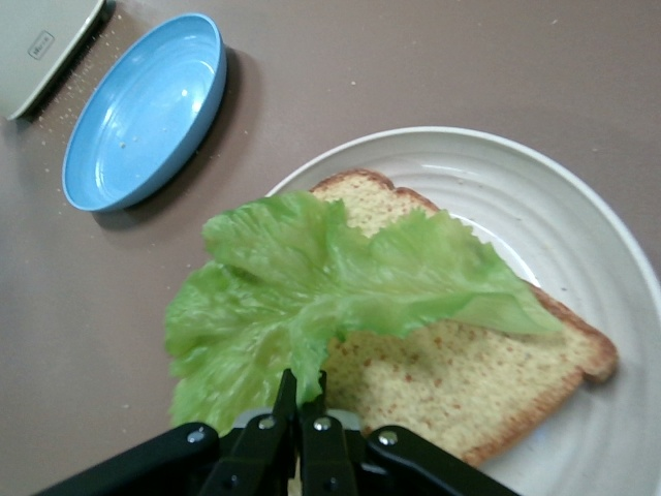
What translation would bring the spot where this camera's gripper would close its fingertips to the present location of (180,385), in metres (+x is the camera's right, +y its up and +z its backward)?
(-0.053, 0.003, -0.002)

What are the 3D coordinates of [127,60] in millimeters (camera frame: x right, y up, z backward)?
(-208, 191, -401)

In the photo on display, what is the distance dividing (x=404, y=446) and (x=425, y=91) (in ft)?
0.622

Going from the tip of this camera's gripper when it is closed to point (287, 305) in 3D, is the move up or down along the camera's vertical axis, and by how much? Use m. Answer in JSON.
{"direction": "up", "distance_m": 0.038}

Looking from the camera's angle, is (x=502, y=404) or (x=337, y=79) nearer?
(x=502, y=404)

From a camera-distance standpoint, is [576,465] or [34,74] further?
[34,74]

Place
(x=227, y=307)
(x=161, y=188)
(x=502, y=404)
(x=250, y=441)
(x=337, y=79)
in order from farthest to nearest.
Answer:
(x=161, y=188) > (x=337, y=79) > (x=227, y=307) > (x=502, y=404) > (x=250, y=441)

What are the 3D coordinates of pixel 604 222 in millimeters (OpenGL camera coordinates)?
(93, 9, -135)

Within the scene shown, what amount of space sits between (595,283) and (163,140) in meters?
0.332

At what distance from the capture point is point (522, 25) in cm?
21.0

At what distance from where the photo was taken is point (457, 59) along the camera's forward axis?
22.3cm

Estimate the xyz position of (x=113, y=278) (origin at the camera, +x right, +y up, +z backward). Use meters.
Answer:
(-0.174, -0.023, -0.314)

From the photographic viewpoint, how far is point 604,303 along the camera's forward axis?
0.133 meters

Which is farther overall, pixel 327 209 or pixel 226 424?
pixel 327 209

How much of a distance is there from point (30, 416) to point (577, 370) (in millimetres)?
365

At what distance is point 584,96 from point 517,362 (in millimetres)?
127

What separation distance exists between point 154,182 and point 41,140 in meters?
0.342

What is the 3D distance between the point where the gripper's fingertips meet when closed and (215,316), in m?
0.050

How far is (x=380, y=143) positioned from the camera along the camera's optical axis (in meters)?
0.197

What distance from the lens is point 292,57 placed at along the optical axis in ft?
0.992

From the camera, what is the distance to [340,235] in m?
0.163

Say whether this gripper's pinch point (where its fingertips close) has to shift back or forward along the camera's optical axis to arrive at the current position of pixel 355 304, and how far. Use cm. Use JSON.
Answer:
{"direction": "back", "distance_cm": 2.0}

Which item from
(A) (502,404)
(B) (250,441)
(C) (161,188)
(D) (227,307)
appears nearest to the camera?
(B) (250,441)

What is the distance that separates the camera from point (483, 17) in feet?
0.738

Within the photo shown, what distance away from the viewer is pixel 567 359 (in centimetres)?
12.8

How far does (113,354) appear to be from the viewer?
279mm

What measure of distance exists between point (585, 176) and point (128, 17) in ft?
1.945
